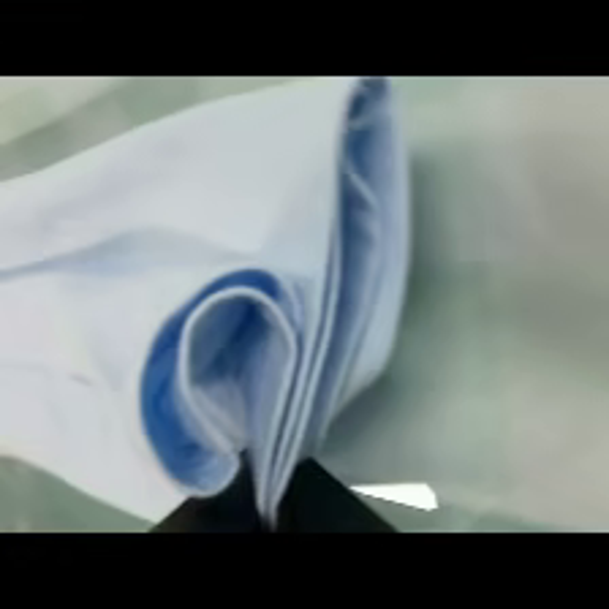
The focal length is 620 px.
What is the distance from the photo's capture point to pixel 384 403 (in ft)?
0.651

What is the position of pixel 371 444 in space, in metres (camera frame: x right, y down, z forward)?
(0.036, 0.036, 0.210)

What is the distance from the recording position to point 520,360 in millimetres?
162

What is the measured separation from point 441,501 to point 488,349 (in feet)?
0.197

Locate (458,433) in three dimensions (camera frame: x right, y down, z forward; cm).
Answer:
(5.8, 2.8, 18.6)

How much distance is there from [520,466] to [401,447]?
38mm

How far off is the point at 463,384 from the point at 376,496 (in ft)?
0.204

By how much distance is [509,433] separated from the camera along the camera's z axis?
6.87 inches

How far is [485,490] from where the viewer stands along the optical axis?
188 millimetres

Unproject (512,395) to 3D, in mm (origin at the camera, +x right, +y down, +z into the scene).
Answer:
(67, 15, 169)

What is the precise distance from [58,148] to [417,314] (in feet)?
0.531

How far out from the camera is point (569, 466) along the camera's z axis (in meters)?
0.167

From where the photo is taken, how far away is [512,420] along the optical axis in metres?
0.172

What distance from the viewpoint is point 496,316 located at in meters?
0.161

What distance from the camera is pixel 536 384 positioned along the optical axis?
6.40 inches

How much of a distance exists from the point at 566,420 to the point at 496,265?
45mm

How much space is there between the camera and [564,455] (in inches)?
6.57
